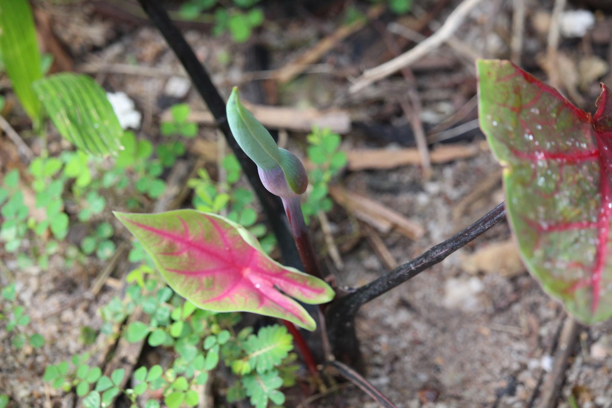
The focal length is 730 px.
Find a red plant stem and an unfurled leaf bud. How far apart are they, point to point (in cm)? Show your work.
Red plant stem: at (302, 236), depth ≈ 44.0 cm
Unfurled leaf bud: at (265, 152), depth ≈ 37.4 cm
Gap across the image ≈ 4.9 cm
Depth gap = 44.0 − 37.4 = 6.6 cm
Total distance = √(gap across the image² + depth gap²) = √(4.9² + 6.6²) = 8.2 cm
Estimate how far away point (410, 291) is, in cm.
62.0
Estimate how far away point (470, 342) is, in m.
0.58
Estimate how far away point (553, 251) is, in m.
0.34
